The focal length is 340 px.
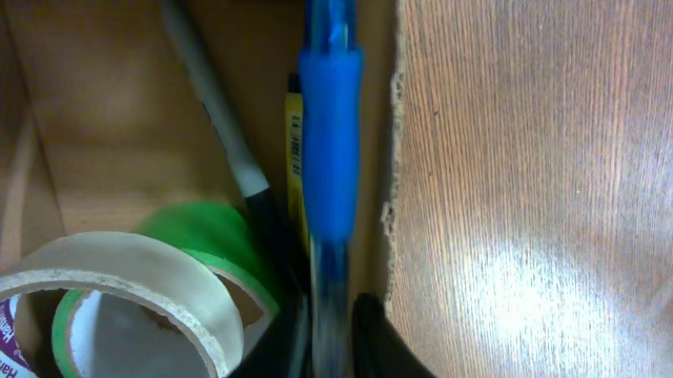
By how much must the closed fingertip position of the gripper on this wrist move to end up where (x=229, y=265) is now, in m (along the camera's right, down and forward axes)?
(-0.042, -0.004, 0.041)

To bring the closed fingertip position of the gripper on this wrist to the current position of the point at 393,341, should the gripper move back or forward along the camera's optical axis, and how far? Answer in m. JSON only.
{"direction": "back", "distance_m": 0.030}

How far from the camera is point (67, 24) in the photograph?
0.141m

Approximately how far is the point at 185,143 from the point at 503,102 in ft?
0.516

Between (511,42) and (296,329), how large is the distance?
0.536 ft

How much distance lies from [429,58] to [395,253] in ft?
0.338

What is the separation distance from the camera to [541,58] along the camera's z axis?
0.166 metres

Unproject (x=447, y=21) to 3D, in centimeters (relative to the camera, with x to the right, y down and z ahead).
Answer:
(5.0, -7.8, 15.6)

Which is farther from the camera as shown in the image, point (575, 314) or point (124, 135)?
point (575, 314)

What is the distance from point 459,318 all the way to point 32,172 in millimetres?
240

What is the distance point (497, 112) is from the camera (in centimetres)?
17.2

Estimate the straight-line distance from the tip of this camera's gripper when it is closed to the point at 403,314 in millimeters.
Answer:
124

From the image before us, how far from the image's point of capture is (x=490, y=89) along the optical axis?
16.8cm

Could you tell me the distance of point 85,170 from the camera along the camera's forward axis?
0.161 metres

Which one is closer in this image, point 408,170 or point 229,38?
point 229,38

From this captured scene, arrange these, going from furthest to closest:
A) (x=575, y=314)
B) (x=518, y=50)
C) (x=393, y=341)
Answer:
(x=575, y=314)
(x=518, y=50)
(x=393, y=341)

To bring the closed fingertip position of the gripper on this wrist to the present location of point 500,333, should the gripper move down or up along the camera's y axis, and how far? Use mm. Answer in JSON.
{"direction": "down", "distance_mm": 59}

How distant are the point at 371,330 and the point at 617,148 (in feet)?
0.642

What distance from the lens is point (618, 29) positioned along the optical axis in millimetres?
166

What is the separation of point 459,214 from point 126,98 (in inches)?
6.88

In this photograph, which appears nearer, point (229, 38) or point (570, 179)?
point (229, 38)

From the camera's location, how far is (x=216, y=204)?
0.171 meters

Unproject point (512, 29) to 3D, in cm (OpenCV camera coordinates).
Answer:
(8.3, -7.6, 16.0)

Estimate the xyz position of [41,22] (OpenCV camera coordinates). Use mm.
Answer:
(-122, -69, 139)

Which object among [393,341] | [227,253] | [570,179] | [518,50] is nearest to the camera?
[393,341]

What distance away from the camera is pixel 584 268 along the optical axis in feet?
0.692

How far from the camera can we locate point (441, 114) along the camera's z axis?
0.169 meters
